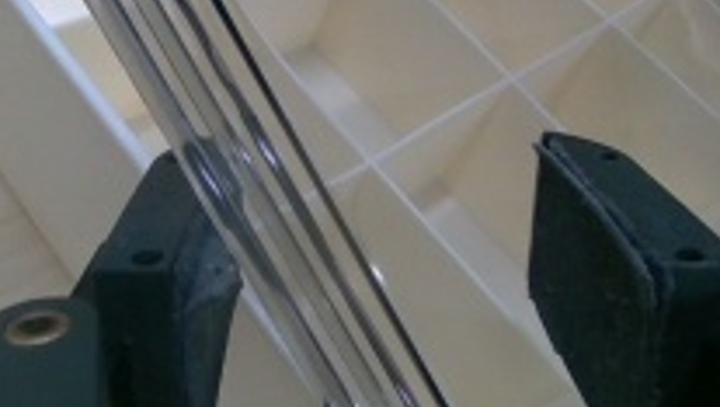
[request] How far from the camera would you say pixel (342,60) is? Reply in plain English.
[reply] Seen from the camera, pixel (342,60) lies at a depth of 247 millimeters.
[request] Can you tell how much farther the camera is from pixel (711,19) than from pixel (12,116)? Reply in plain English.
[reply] Pixel (711,19) is farther from the camera than pixel (12,116) by 110 millimeters.
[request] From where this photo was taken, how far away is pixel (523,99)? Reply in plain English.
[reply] The picture puts pixel (523,99) at a depth of 205 millimeters.
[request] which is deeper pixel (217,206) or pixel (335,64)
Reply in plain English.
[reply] For pixel (217,206) versus pixel (335,64), the deeper object is pixel (335,64).
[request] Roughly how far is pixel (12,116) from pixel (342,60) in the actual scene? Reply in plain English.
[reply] The vector from pixel (12,116) to pixel (342,60) has a length of 115 millimeters.
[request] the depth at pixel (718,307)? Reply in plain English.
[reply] In camera coordinates, pixel (718,307) has a depth of 71 millimeters.
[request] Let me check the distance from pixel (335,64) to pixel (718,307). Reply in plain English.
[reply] The direct distance between pixel (335,64) and pixel (718,307) works out to 191 millimeters.
